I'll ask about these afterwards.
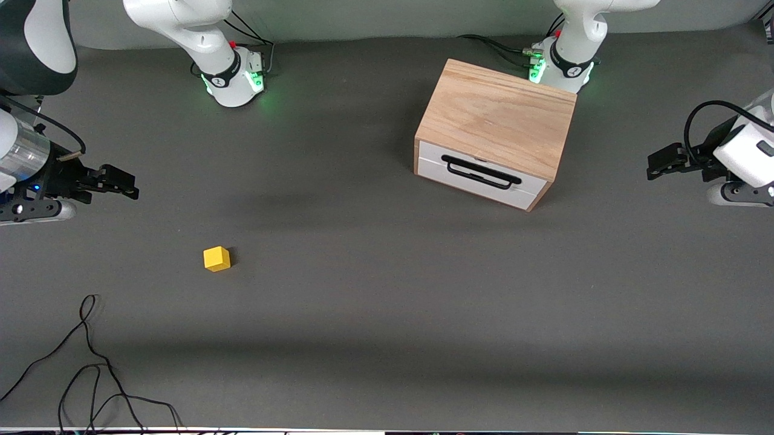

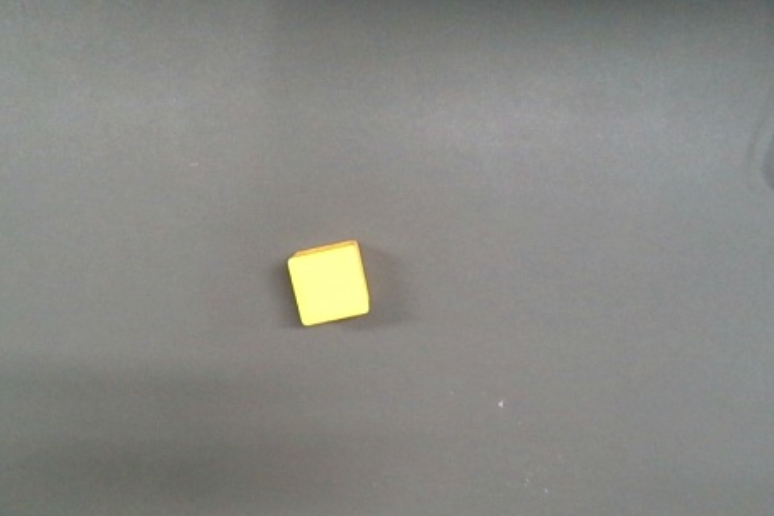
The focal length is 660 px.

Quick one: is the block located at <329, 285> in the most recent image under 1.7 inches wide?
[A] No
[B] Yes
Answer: [A] No
